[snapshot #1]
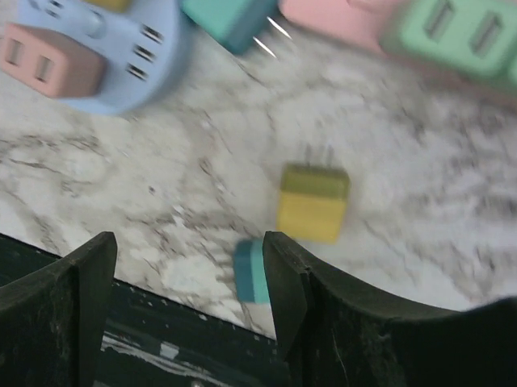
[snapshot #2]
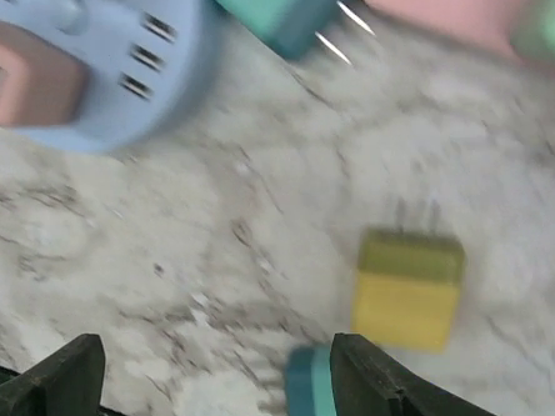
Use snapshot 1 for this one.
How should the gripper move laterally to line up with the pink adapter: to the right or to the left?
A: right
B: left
A
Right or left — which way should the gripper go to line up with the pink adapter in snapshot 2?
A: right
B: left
A
